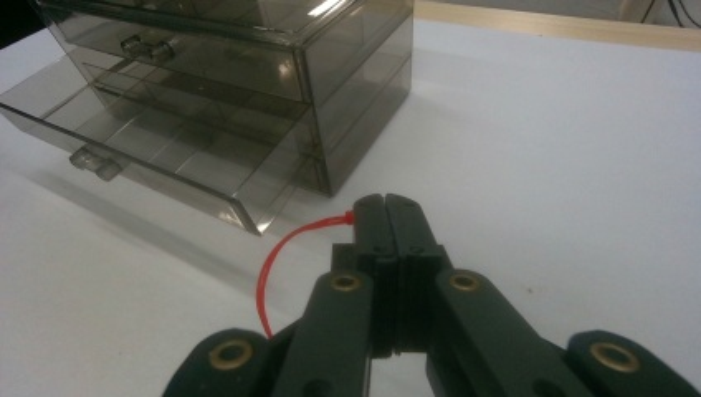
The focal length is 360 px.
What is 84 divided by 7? 84 divided by 7 is 12.
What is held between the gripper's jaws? Nothing; the jaws are closed and empty.
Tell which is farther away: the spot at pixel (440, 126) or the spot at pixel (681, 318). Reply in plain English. The spot at pixel (440, 126) lies farther out.
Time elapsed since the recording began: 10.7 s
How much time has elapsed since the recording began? 10.7 seconds have elapsed since the recording began.
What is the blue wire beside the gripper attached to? The wire is red, and it's attached to the gripper.
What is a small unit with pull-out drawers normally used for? Storing and organizing small items.
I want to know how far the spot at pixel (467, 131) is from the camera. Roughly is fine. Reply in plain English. That's 11 in.
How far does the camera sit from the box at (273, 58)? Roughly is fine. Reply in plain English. I'd estimate 7 in.
